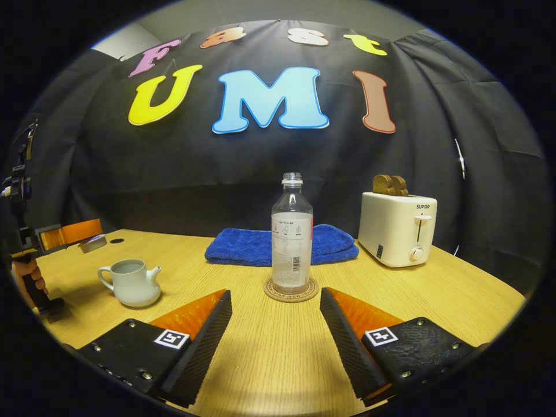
distance from camera to the round cork coaster at [292, 297] (inches) = 9.7
d(the white toaster at [397, 229], the white teapot at [131, 283]) (inches) = 17.9
the white toaster at [397, 229] depth from viewpoint (inches) = 11.8
camera-nearest of the surface at [304, 250] and the surface at [394, 115] = surface at [304, 250]
the surface at [278, 80]/the white teapot at [131, 283] closer to camera = white teapot at [131, 283]
depth to the surface at [327, 85] (inches) = 18.9
